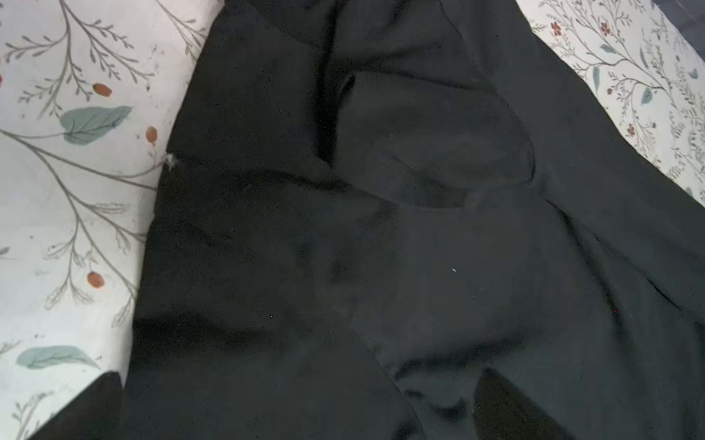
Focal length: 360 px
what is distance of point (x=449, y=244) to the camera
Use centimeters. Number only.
27.7
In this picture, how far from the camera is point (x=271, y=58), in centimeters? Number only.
20.6
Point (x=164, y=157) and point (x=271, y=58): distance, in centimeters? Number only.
8.6
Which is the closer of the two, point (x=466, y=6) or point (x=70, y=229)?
point (x=70, y=229)
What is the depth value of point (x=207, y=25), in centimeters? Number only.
18.9
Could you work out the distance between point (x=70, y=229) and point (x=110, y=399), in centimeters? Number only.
10.3
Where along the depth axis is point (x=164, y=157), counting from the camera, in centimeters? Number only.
17.3
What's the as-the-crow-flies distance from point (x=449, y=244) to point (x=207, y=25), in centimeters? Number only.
21.3
